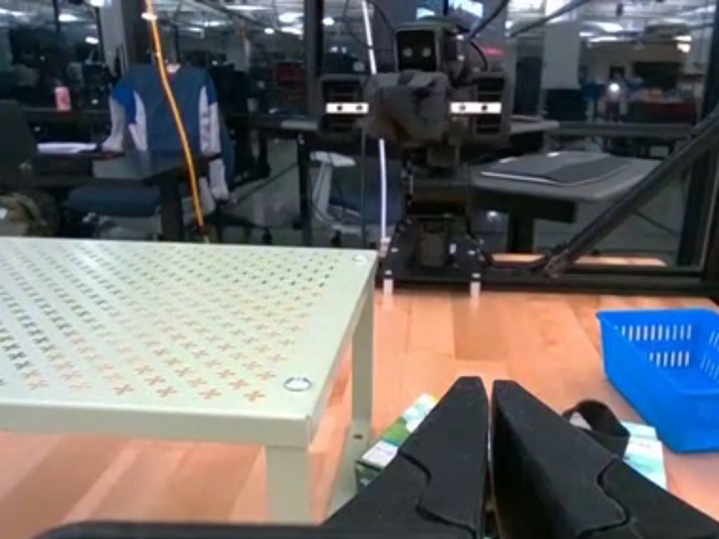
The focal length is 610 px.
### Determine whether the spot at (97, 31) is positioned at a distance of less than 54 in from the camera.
no

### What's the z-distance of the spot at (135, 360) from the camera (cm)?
24.7 cm

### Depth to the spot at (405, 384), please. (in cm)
48.0 cm

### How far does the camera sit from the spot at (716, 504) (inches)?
13.2 in

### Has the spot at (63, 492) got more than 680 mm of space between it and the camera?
no

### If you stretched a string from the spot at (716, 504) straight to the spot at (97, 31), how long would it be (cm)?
301.2 cm

